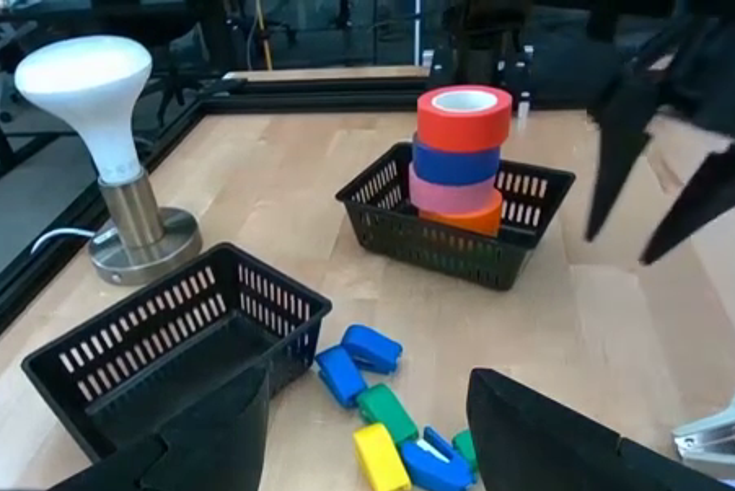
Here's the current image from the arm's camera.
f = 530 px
If a hook dragged the black basket at (478, 258) horizontally until it lined up with the picture's centre, would it move left or right?
Left

Would a hand coming straight in from the left edge of the frame pass the lamp's horizontal position before reaching the red tape roll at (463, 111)'s?
Yes

If the lamp were nudged slightly rightward in the image, would it get farther sideways from the red tape roll?
No

